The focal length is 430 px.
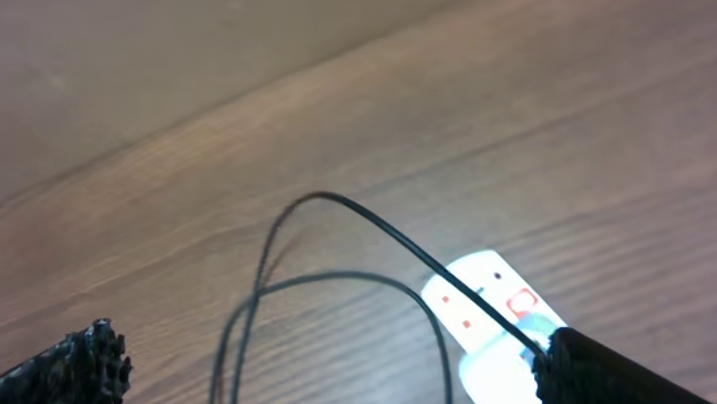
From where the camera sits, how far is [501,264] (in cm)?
31.7

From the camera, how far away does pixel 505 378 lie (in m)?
0.260

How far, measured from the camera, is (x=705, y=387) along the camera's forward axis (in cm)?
28.1

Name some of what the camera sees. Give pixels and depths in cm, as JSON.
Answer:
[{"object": "red switches", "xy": [522, 301], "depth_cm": 30.3}]

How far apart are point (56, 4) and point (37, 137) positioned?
177 millimetres

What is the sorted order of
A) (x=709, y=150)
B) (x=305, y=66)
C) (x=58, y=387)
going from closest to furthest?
(x=58, y=387) < (x=709, y=150) < (x=305, y=66)

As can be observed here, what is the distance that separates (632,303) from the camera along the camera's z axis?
1.010ft

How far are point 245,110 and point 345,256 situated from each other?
8.12 inches

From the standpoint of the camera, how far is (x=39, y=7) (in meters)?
0.333

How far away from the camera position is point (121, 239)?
1.459 ft

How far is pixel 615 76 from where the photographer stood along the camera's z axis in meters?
0.373

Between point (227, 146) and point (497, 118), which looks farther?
point (227, 146)

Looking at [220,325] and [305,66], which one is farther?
[305,66]

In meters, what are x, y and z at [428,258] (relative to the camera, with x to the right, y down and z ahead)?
(0.057, 0.047, 0.358)

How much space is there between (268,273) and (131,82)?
0.792 feet

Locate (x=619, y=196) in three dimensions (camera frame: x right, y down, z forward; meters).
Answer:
(0.199, -0.004, 0.336)

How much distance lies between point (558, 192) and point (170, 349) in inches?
14.17

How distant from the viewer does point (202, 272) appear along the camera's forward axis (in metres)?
0.404
